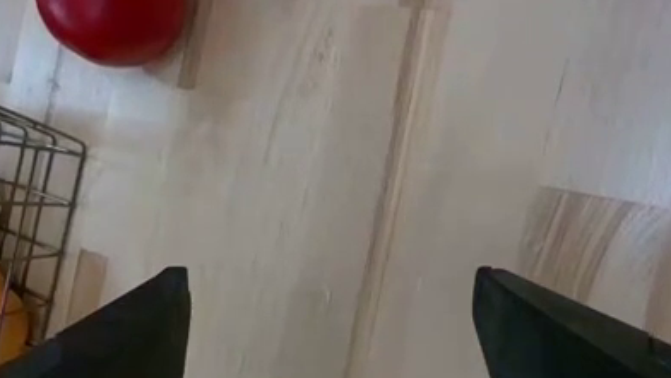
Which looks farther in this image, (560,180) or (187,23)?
(187,23)

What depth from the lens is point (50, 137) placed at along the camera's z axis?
0.306m

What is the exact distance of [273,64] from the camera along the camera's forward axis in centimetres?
25.8

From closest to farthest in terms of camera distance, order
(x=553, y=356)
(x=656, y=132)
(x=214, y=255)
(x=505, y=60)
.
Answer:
1. (x=553, y=356)
2. (x=656, y=132)
3. (x=505, y=60)
4. (x=214, y=255)

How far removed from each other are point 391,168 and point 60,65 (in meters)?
0.209

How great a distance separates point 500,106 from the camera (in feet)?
0.719

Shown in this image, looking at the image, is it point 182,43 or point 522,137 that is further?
point 182,43

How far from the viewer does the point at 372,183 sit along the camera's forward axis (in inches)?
9.25

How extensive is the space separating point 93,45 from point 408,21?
0.466 feet

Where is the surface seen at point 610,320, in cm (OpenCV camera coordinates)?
(3.9, 1.9, 8.4)

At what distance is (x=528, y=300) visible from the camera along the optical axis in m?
0.091

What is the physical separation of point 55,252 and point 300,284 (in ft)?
0.499

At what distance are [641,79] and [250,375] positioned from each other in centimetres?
19.5

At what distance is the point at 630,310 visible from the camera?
19.8cm

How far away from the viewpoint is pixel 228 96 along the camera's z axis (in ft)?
0.869

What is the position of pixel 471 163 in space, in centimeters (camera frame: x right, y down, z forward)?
(5.2, -1.0, 22.1)

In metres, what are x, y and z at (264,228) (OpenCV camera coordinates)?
(-0.033, 0.018, 0.251)

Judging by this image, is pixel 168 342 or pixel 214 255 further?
pixel 214 255

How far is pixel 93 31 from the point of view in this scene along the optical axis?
0.789ft

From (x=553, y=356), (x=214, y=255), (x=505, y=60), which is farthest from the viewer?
(x=214, y=255)

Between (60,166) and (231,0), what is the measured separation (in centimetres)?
13.7

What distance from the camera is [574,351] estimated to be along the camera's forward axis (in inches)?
3.06

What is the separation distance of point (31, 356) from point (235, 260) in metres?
0.191
